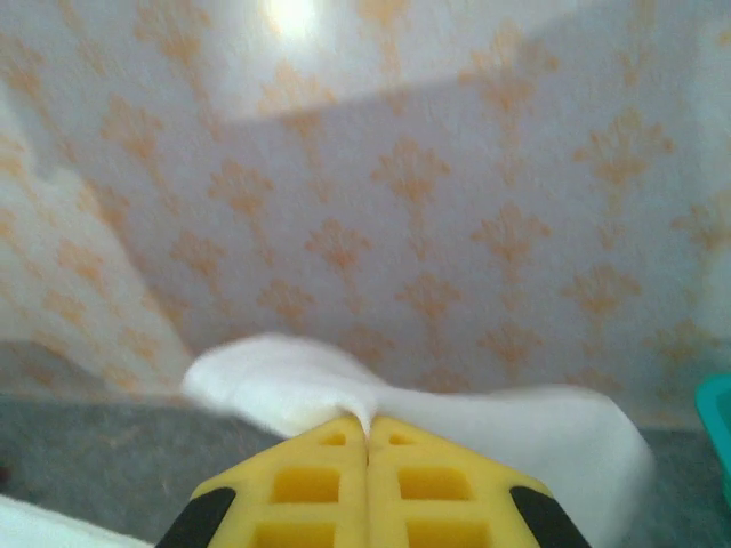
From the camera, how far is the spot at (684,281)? 34.7 cm
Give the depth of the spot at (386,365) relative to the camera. 47.3 cm
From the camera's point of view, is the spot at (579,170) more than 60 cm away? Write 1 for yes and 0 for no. 0
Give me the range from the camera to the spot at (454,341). 43.3 cm
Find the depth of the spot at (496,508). 5.9 cm
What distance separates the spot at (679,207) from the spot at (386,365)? 29.6 cm
